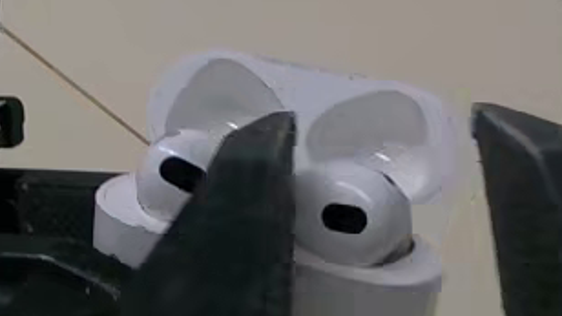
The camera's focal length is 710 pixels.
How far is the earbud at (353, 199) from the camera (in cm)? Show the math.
True size ≈ 1.3 cm
Edges: (353, 163), (353, 263)
Size in pixels = 263 − 163 = 100 px
Depth = focal length × true size ÷ size in pixels = 710 × 1.3 ÷ 100 = 9.2 cm
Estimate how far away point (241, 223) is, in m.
0.069
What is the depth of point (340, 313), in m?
0.095
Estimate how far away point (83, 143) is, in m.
0.402
